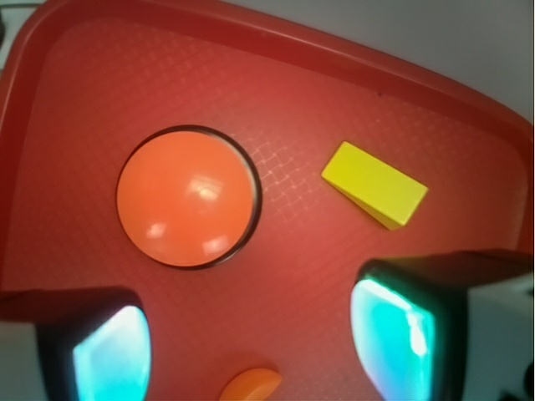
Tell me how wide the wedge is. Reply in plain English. 3.3 centimeters or so.
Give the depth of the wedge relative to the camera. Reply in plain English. I'd say 17.8 centimeters.
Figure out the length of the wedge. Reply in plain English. Somewhere around 6.3 centimeters.
